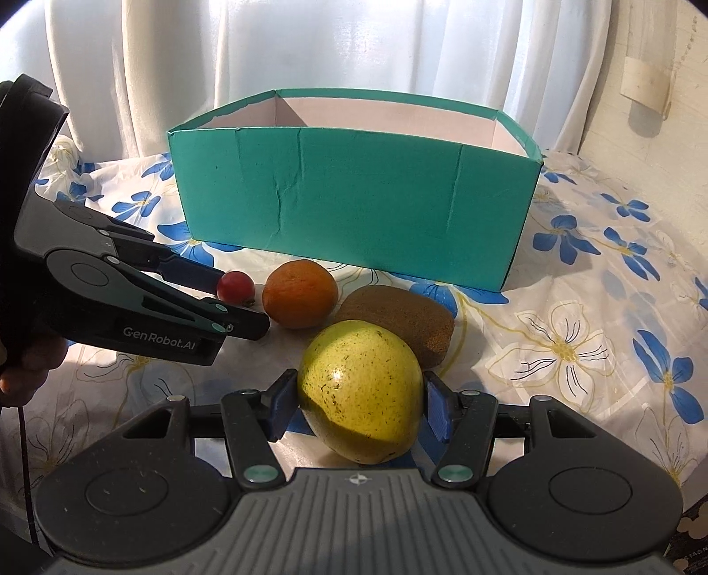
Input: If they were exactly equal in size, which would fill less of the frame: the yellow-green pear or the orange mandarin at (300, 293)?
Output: the orange mandarin
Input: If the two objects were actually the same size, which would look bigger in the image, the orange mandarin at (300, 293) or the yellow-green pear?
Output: the yellow-green pear
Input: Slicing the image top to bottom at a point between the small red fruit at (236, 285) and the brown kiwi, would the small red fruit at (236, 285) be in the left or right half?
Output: left
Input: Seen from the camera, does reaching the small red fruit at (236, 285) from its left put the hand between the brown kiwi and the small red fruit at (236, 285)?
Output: no
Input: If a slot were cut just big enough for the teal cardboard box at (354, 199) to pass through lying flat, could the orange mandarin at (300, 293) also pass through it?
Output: yes
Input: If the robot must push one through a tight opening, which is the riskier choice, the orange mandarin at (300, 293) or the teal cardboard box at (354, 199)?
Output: the teal cardboard box
